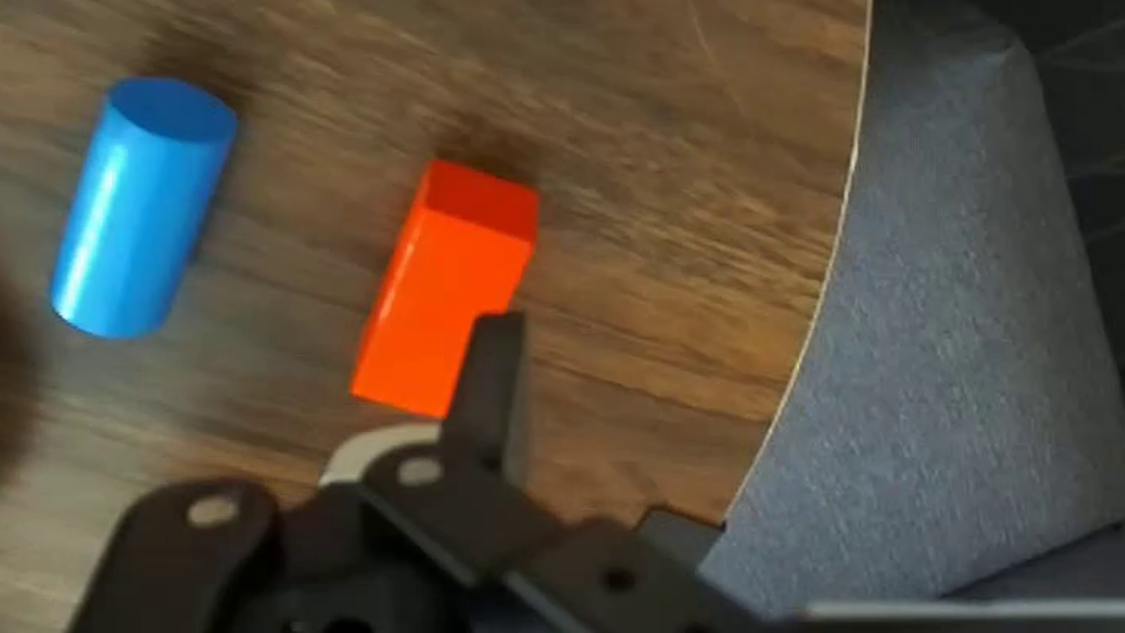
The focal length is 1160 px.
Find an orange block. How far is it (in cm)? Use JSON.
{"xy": [470, 225], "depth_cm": 28.0}
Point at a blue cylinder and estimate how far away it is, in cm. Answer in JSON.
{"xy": [168, 122], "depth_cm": 27.0}
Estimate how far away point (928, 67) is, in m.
1.096
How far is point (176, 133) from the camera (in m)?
0.268
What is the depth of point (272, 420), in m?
0.341
